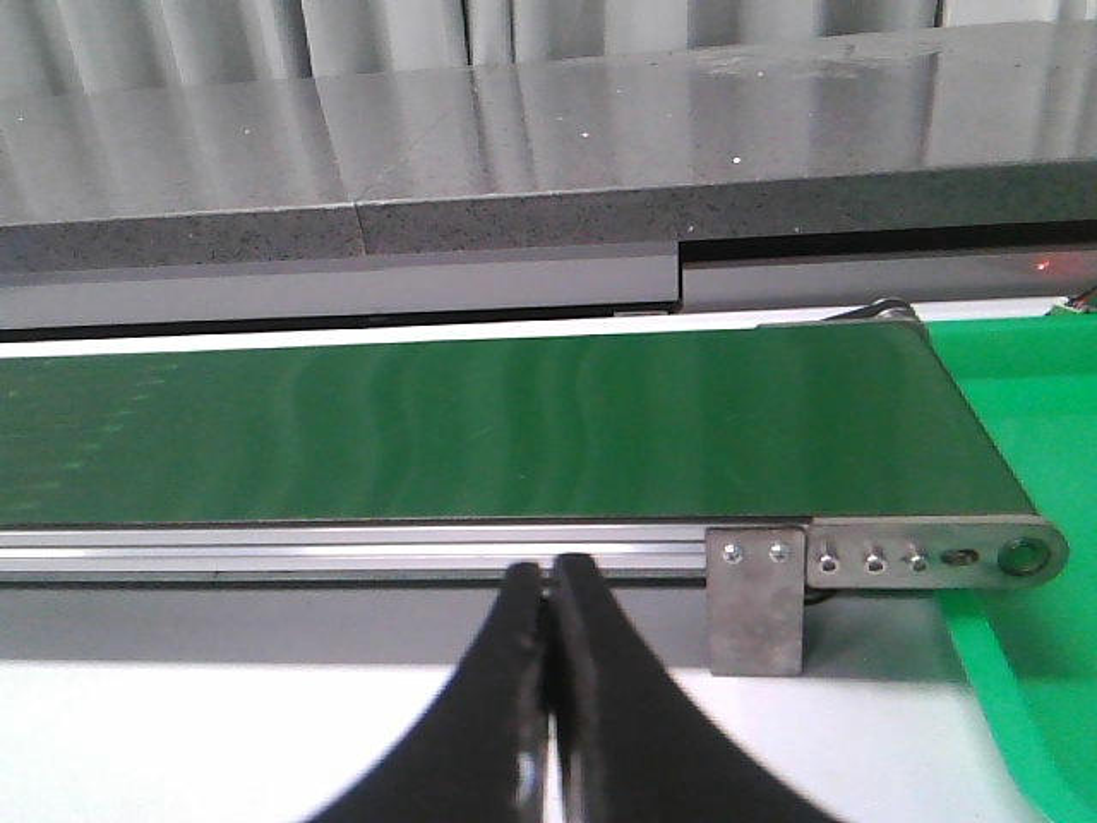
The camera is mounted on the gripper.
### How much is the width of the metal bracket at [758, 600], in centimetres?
3.3 cm, roughly.

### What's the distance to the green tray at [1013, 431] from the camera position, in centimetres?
Its depth is about 42.6 cm.

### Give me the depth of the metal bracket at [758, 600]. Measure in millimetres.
I'd estimate 296 mm.

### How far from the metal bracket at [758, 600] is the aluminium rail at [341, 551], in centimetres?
Roughly 15.2 cm in a straight line.

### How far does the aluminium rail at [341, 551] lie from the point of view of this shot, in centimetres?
The aluminium rail at [341, 551] sits about 31.1 cm away.

